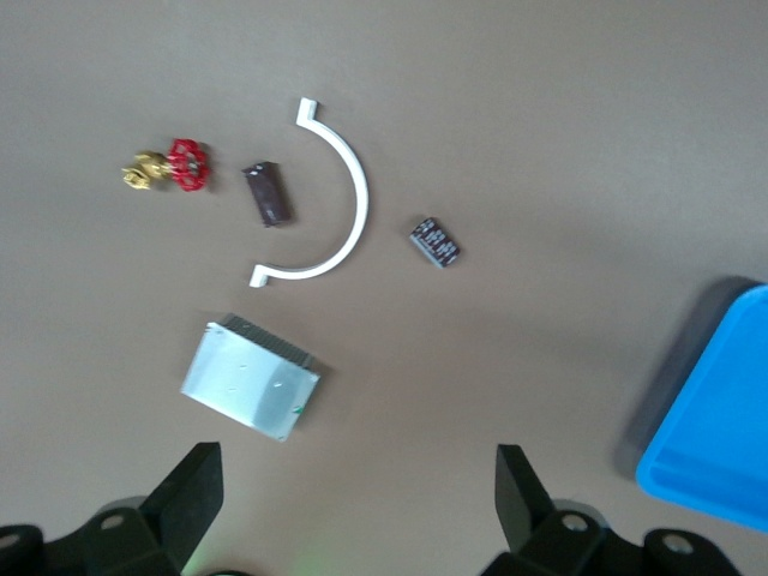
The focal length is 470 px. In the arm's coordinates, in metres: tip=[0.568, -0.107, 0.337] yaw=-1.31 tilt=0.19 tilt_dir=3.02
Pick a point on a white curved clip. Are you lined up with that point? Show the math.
White curved clip: pixel (305, 119)
Going straight down, the gripper lands at: (401, 265)
Error right in the image ≈ -0.090 m
Error up in the image ≈ 0.148 m
Image right, in the arm's axes = (cos(yaw), sin(yaw)) = (cos(-1.31), sin(-1.31)) = (0.258, -0.966)
Image up, in the arm's axes = (-sin(yaw), cos(yaw)) = (0.966, 0.258)
Move = error right × image right + error up × image up = -0.090 × (0.258, -0.966) + 0.148 × (0.966, 0.258) = (0.120, 0.125) m
Goal = tip + move = (0.568, -0.107) + (0.120, 0.125) = (0.688, 0.018) m
Distance to move = √(0.120² + 0.125²) = 0.173 m
Lined up (within 0.02 m)? 0.173 ≥ 0.02, so no
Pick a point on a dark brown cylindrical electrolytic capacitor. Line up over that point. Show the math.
Dark brown cylindrical electrolytic capacitor: pixel (262, 177)
Going straight down, the gripper lands at: (401, 265)
Error right in the image ≈ -0.135 m
Error up in the image ≈ 0.095 m
Image right, in the arm's axes = (cos(yaw), sin(yaw)) = (cos(-1.31), sin(-1.31)) = (0.258, -0.966)
Image up, in the arm's axes = (-sin(yaw), cos(yaw)) = (0.966, 0.258)
Move = error right × image right + error up × image up = -0.135 × (0.258, -0.966) + 0.095 × (0.966, 0.258) = (0.057, 0.155) m
Goal = tip + move = (0.568, -0.107) + (0.057, 0.155) = (0.625, 0.048) m
Distance to move = √(0.057² + 0.155²) = 0.165 m
Lined up before moving (within 0.02 m)? 0.165 ≥ 0.02, so no
